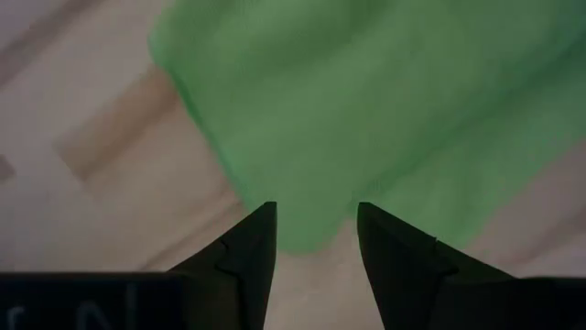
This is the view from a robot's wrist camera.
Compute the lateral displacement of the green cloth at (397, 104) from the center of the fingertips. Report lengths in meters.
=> Right by 0.048m
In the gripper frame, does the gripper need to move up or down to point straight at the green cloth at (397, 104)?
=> Up
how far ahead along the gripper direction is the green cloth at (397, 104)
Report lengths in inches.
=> 3.0in
